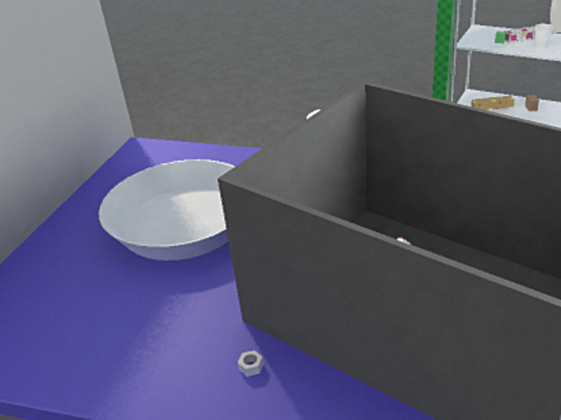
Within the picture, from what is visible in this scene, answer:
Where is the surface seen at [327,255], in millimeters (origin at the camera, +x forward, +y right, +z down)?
(639, 49, 47)

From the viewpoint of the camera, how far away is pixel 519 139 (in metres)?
0.755

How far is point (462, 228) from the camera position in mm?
883

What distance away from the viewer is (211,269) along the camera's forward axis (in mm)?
911

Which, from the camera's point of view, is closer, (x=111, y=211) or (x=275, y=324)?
(x=275, y=324)

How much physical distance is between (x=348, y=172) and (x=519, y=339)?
1.397 ft

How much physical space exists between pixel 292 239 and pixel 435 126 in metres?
0.293

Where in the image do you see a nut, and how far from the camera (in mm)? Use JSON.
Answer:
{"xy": [250, 368], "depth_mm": 734}

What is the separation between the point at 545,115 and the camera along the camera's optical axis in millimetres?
2574

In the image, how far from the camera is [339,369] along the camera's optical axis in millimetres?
732

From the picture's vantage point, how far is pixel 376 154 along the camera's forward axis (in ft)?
3.012

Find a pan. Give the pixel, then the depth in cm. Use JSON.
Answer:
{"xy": [168, 210], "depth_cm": 104.1}

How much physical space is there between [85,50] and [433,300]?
0.803 m

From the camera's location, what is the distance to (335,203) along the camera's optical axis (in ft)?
2.964

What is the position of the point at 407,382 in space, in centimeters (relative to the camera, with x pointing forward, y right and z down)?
(66.2, 13.7, 18.7)

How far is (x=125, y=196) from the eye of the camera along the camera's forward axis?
1.042 metres

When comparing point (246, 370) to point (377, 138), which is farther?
point (377, 138)

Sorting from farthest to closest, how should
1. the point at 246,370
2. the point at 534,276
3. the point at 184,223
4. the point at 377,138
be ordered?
1. the point at 184,223
2. the point at 377,138
3. the point at 534,276
4. the point at 246,370

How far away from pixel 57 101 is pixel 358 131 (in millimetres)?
505
